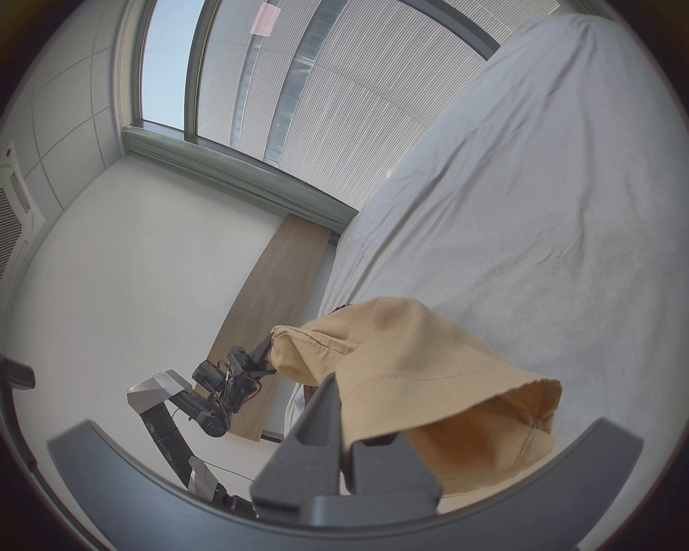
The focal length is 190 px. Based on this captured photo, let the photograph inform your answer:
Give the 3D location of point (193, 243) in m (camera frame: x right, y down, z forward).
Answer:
(-1.033, -0.219, 1.049)

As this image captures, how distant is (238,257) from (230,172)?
66.2cm

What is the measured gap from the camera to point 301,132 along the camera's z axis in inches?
40.94

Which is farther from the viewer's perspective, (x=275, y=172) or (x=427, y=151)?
(x=275, y=172)

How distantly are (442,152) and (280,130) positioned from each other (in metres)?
1.098

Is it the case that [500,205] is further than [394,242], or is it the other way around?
[394,242]

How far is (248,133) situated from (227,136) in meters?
0.216

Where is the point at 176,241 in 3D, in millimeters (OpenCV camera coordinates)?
(-1152, -234, 994)

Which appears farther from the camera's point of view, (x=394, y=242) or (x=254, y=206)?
(x=254, y=206)

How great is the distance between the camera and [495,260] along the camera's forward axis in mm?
242

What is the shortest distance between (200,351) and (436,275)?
1143 millimetres

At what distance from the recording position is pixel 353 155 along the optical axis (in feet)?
3.646

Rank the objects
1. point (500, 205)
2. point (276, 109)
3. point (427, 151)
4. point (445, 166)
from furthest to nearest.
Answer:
1. point (276, 109)
2. point (427, 151)
3. point (445, 166)
4. point (500, 205)

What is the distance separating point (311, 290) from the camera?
4.127 feet

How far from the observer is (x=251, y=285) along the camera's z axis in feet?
3.497

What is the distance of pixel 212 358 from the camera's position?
31.21 inches

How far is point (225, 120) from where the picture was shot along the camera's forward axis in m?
0.996

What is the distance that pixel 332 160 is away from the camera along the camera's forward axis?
116.9 cm

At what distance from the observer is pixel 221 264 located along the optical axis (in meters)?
1.085

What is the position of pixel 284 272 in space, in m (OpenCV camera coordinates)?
(-0.395, -0.022, 1.196)

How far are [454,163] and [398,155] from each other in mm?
756

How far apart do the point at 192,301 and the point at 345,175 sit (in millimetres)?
1296

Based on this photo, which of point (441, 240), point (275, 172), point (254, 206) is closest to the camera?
point (441, 240)
